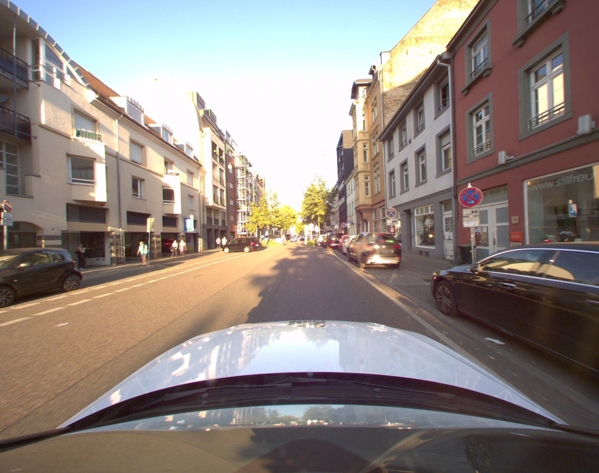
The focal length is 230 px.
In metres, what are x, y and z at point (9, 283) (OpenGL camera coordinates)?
(-7.91, -1.27, -6.38)

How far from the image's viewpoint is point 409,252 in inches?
611

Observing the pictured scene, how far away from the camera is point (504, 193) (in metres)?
8.12

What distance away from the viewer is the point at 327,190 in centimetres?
3249

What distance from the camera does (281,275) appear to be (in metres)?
9.07

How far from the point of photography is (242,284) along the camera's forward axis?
7505mm

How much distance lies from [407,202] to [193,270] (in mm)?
13889

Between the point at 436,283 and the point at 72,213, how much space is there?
19548 mm

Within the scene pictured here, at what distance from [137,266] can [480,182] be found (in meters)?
19.7

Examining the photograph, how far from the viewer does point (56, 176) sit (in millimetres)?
12146

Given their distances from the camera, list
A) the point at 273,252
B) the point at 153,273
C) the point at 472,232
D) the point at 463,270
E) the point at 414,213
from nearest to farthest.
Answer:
the point at 463,270
the point at 472,232
the point at 153,273
the point at 414,213
the point at 273,252

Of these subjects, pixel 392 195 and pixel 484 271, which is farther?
pixel 392 195

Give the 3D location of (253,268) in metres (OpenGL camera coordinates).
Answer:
(-2.31, -1.56, -11.48)

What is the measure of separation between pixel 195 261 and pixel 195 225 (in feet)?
36.2

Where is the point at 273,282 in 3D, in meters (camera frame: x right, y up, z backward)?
(-0.87, -1.54, -7.75)

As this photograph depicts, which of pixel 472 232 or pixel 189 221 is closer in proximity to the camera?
pixel 472 232

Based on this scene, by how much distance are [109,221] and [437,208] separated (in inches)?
796

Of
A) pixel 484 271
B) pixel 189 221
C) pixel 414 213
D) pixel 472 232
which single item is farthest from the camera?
pixel 189 221

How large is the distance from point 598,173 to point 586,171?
0.30 metres

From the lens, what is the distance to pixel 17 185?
39.1 ft

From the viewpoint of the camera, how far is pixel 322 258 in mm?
14821

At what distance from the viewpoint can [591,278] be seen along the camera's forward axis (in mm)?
2320
